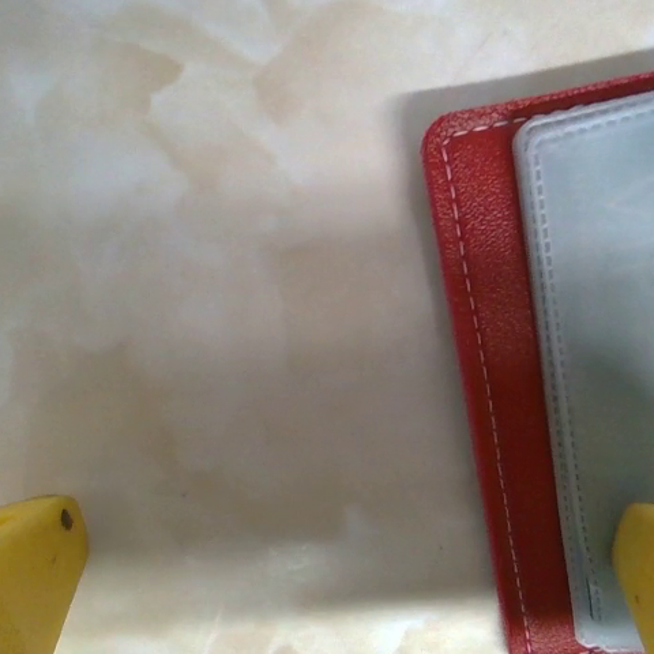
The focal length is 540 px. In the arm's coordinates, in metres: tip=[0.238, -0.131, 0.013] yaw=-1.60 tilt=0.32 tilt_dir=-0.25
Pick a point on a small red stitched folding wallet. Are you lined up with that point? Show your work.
Small red stitched folding wallet: at (544, 354)
Where the gripper would land: (349, 516)
Error right in the picture: about 0.032 m
Error up in the picture: about 0.031 m
Picture right, in the arm's axes = (cos(yaw), sin(yaw)) = (cos(-1.60), sin(-1.60)) = (-0.029, -1.000)
Picture up, in the arm's axes = (-sin(yaw), cos(yaw)) = (1.000, -0.029)
Move = error right * picture right + error up * picture up = 0.032 * (-0.029, -1.000) + 0.031 * (1.000, -0.029) = (0.030, -0.033) m
Goal = tip + move = (0.238, -0.131) + (0.030, -0.033) = (0.268, -0.164) m
Distance to move = sqrt(0.030^2 + (-0.033)^2) = 0.045 m
Lined up (within 0.02 m)? 0.045 >= 0.02, so no
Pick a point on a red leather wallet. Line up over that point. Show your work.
Red leather wallet: at (469, 143)
Where the gripper would land: (349, 516)
Error right in the picture: about 0.018 m
Error up in the picture: about 0.065 m
Picture right, in the arm's axes = (cos(yaw), sin(yaw)) = (cos(-1.60), sin(-1.60)) = (-0.029, -1.000)
Picture up, in the arm's axes = (-sin(yaw), cos(yaw)) = (1.000, -0.029)
Move = error right * picture right + error up * picture up = 0.018 * (-0.029, -1.000) + 0.065 * (1.000, -0.029) = (0.064, -0.020) m
Goal = tip + move = (0.238, -0.131) + (0.064, -0.020) = (0.302, -0.151) m
Distance to move = sqrt(0.064^2 + (-0.020)^2) = 0.067 m
Lined up to begin with (within 0.02 m)? 0.067 >= 0.02, so no
